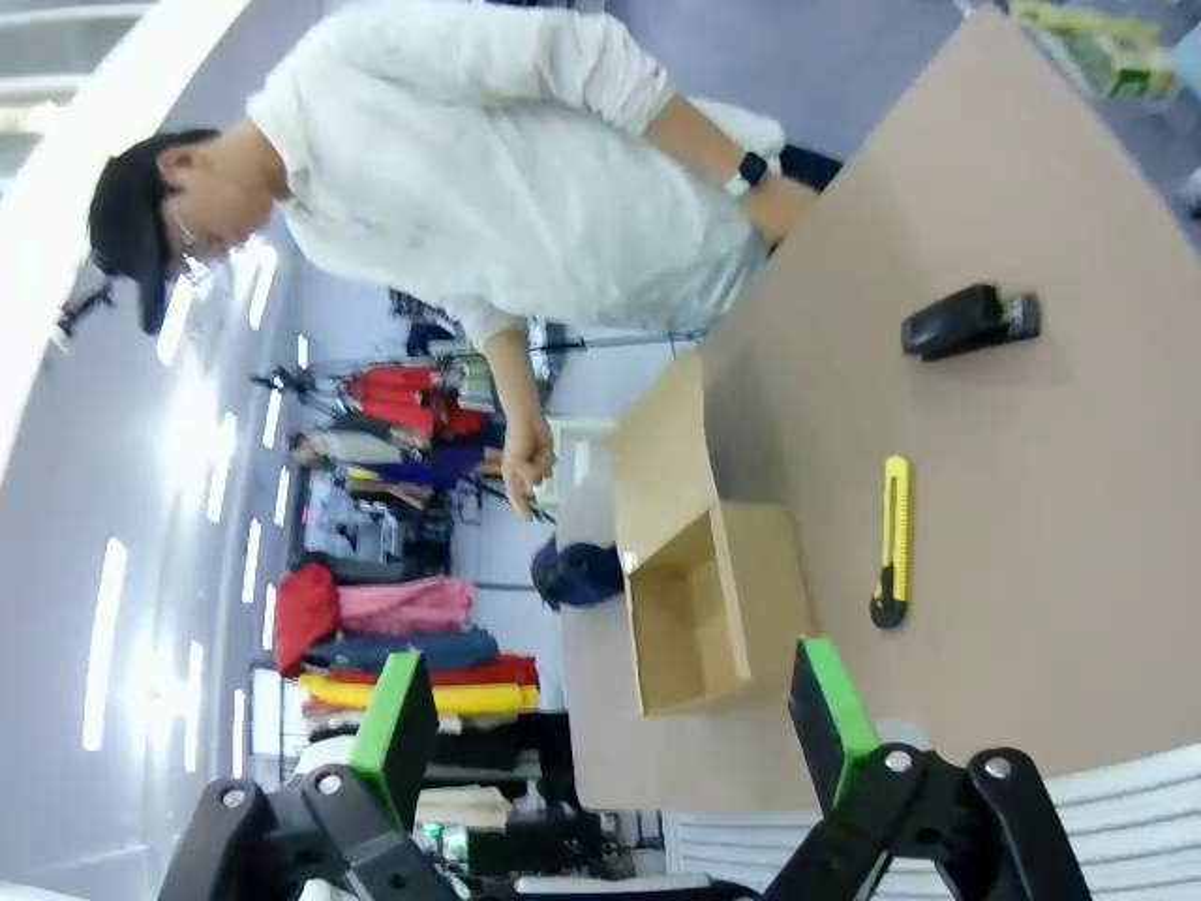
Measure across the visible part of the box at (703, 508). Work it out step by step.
Physical span ≈ 39.3 cm
Edges: (682, 354), (730, 702)
Span in the image = √((730 - 682)² + (702 - 354)²) = 351 px
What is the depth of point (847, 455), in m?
0.616
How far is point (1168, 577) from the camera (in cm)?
30.9
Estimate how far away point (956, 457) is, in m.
0.490
